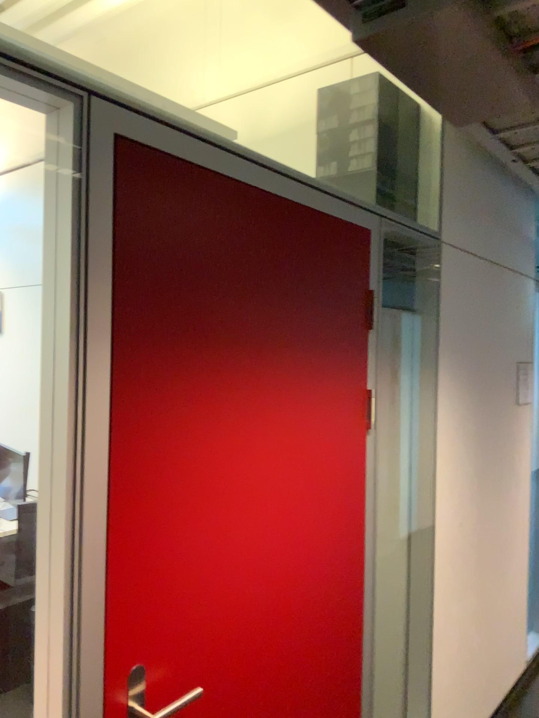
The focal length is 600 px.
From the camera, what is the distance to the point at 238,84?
114 inches

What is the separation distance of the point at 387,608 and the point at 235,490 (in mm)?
1147

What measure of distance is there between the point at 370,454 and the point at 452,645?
3.54 feet

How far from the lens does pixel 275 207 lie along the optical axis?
1.44 metres

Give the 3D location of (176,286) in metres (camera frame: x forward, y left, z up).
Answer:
(1.18, 0.18, 0.13)

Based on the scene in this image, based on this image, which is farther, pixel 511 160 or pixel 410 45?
pixel 511 160

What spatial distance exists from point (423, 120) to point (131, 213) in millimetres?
1570

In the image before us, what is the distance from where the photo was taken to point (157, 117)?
1.14 m

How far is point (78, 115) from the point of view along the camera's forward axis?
40.1 inches

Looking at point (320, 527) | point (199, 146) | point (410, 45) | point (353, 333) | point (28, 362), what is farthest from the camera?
point (28, 362)

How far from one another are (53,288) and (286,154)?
6.45 feet

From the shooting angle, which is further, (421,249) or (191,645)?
(421,249)

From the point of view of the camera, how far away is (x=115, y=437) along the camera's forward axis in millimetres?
1073

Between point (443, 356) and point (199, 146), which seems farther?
point (443, 356)

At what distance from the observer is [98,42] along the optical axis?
3.33 meters

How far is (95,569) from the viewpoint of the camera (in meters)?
1.04

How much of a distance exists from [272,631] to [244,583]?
184 millimetres

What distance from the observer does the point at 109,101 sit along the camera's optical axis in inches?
41.3

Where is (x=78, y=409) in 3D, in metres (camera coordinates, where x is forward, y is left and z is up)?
(1.01, 0.32, -0.10)

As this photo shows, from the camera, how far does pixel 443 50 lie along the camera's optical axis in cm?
103

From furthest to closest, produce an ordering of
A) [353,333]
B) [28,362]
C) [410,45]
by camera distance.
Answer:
[28,362] > [353,333] > [410,45]

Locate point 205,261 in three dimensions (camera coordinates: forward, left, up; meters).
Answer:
(1.25, 0.13, 0.19)

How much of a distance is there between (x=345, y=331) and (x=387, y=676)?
1311 mm
